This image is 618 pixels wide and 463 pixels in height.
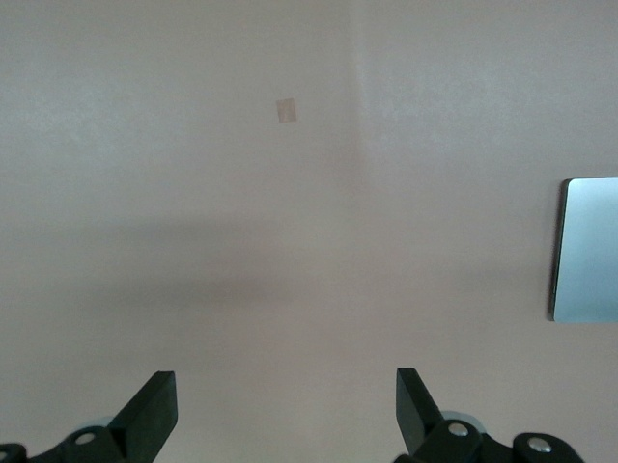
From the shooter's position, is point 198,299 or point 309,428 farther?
point 309,428

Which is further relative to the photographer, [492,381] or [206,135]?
[492,381]

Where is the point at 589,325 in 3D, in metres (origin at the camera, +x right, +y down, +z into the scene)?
(0.413, 0.134, 0.552)

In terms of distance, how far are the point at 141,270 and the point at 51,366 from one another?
0.225m

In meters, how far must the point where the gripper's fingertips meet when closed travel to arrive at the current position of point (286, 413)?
0.483

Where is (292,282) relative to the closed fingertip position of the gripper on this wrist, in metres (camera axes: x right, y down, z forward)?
(-0.019, 0.006, 0.386)

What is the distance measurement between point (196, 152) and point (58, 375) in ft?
1.387

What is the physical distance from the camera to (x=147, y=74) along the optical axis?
1.632 feet

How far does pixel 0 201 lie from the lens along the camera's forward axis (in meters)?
0.536

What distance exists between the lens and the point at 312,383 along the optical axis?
0.581m

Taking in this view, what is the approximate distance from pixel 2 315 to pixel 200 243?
0.336 meters

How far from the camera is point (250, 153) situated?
51.5cm

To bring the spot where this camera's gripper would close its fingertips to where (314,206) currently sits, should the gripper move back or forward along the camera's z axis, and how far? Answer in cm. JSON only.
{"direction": "forward", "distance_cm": 36.3}

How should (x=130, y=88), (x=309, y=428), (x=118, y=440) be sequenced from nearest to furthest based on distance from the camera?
1. (x=118, y=440)
2. (x=130, y=88)
3. (x=309, y=428)

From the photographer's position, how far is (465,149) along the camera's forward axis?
1.664 ft

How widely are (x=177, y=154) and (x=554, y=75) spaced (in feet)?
1.691

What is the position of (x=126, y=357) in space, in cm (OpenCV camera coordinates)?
(-28.9, 19.0, 58.0)

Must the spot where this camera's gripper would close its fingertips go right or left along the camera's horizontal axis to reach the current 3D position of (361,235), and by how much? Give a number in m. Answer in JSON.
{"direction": "right", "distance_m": 0.081}

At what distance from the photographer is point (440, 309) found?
1.813 ft

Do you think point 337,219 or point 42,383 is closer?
point 337,219

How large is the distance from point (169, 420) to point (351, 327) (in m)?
0.441

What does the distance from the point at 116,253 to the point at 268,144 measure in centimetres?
27.6

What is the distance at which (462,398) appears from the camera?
1.905 feet

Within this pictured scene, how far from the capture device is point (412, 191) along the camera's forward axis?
1.706 feet

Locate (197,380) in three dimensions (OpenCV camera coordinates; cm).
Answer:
(-18.0, 22.8, 58.5)

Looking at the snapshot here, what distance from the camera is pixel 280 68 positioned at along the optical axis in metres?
0.492

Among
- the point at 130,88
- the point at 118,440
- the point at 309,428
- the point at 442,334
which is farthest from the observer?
the point at 309,428
